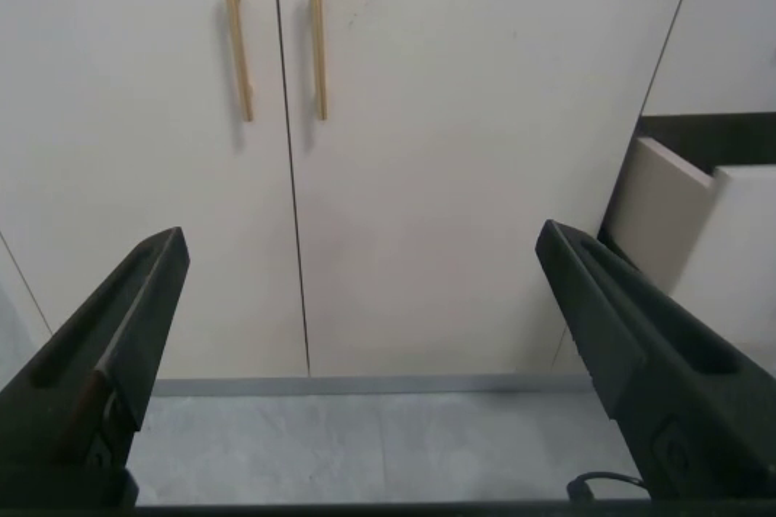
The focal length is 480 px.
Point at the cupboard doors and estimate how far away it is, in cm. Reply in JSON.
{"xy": [301, 167], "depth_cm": 53.8}
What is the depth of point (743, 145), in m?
0.520
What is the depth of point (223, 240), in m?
0.595
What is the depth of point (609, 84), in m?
0.485
